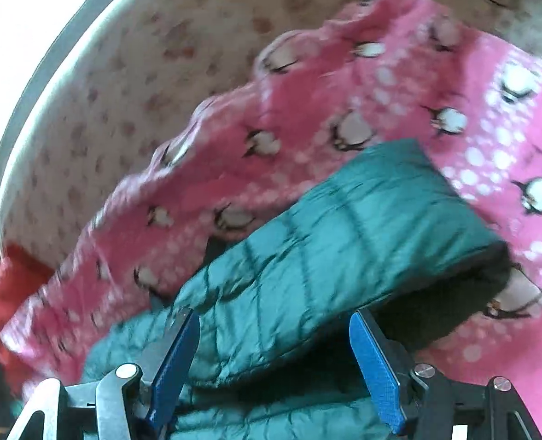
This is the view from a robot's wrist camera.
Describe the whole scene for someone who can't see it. A dark teal quilted garment lies loosely folded on a pink blanket printed with penguins and white dots. Behind it is a beige fabric with a faint brownish pattern, and a bit of red shows at the left edge. Two black and blue gripper fingers reach in from the bottom.
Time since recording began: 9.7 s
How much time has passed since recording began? 9.7 s
between the beige patterned bed sheet @ (175,29) and the point at (68,222) which is further from camera The point at (68,222).
Kindly provide the distance between the point at (68,222) and the point at (253,336). Approximately 20.0 in.
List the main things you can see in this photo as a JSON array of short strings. ["teal quilted jacket", "pink penguin-print blanket", "beige patterned fabric", "red fabric", "gripper fingers"]
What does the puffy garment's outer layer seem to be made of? Thin, quilted synthetic fabric
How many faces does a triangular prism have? Five
How far from the point at (513,245) is the point at (188,229)? Approximately 15.3 in.
What's the spatial distance between the beige patterned bed sheet @ (175,29) and the point at (145,149)? Approximately 7.7 in.
